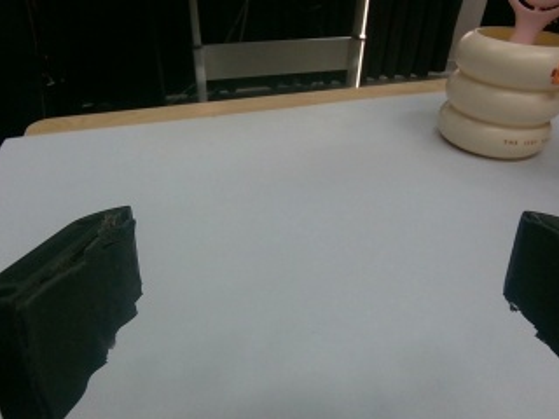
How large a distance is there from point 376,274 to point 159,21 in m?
1.626

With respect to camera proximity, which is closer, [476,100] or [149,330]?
[149,330]

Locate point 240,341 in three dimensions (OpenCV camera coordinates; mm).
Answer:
(-20, 66, 190)

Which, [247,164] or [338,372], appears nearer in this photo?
[338,372]

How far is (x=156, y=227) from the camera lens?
26.0cm

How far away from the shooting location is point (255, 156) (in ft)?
1.128

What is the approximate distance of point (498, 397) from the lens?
6.58 inches

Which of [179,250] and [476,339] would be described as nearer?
[476,339]

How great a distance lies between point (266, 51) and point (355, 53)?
17.27 inches

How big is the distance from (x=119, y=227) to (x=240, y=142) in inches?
11.71

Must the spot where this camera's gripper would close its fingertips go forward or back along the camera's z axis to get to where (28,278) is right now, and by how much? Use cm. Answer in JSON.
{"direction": "back", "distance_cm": 5.4}

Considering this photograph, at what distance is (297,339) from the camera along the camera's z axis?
19.0 cm

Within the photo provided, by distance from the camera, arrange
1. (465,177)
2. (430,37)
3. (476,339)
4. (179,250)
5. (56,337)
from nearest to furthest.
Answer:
(56,337) → (476,339) → (179,250) → (465,177) → (430,37)

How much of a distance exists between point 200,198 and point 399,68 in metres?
2.338

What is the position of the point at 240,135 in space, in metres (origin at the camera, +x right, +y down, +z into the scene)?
(-0.039, -0.074, 0.380)

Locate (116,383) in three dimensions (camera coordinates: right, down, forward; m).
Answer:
(-0.074, 0.078, 0.171)

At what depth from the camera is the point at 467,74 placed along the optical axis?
0.331 metres

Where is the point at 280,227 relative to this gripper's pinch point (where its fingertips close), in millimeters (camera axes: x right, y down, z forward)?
(-11, 5, 148)

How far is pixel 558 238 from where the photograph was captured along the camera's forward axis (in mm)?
73

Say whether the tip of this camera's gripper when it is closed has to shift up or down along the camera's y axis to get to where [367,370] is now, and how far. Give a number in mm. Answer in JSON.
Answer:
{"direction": "down", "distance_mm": 68}

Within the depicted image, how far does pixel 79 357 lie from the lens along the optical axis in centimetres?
6.6

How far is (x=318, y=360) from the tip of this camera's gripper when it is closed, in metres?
0.094

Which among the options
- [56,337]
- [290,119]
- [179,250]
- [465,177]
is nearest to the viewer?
[56,337]

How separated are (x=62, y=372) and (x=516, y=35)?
1.304ft

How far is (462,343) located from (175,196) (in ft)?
0.701

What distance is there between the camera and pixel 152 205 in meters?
0.281

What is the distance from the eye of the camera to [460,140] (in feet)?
1.158
